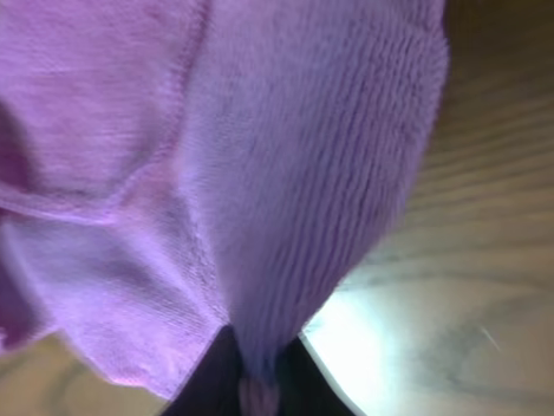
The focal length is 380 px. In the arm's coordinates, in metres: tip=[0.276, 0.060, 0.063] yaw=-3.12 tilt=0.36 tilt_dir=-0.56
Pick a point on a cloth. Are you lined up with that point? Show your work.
Cloth: at (142, 187)
Going straight down, the gripper lands at: (304, 252)
Gap right in the image ≈ -0.059 m
Gap up in the image ≈ 0.030 m
Image right, in the arm's axes = (cos(yaw), sin(yaw)) = (cos(-3.12), sin(-3.12)) = (-1.000, -0.022)
Image up, in the arm's axes = (-sin(yaw), cos(yaw)) = (0.022, -1.000)
Move = gap right · image right + gap up · image up = -0.059 · (-1.000, -0.022) + 0.030 · (0.022, -1.000) = (0.060, -0.029) m
Goal = tip + move = (0.276, 0.060) + (0.060, -0.029) = (0.336, 0.031) m
Length of the move = √(0.060² + (-0.029)²) = 0.067 m
Lined up (within 0.02 m)? 0.067 ≥ 0.02, so no
